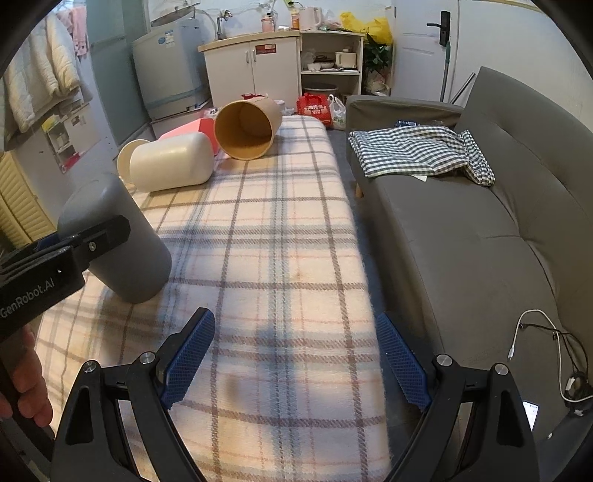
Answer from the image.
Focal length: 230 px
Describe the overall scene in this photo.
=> A gripper is held over a long surface covered with a plaid cloth, with several cup-like containers at its far left side. A sofa with a folded checked cloth on it stands to the right. Cabinets, shelves and a door can be seen at the back of the room.
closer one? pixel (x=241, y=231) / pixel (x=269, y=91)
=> Out of pixel (x=241, y=231) and pixel (x=269, y=91), closest to the camera is pixel (x=241, y=231).
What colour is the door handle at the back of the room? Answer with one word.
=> Black
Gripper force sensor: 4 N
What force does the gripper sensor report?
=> 4 N
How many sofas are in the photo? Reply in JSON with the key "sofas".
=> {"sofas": 1}
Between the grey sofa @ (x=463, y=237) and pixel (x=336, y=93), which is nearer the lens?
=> Comparing pixel (x=336, y=93) and the grey sofa @ (x=463, y=237), the smaller distance from the camera belongs to the grey sofa @ (x=463, y=237).
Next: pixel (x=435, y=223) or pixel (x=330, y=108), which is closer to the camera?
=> For pixel (x=435, y=223) versus pixel (x=330, y=108), closer to the camera is pixel (x=435, y=223).
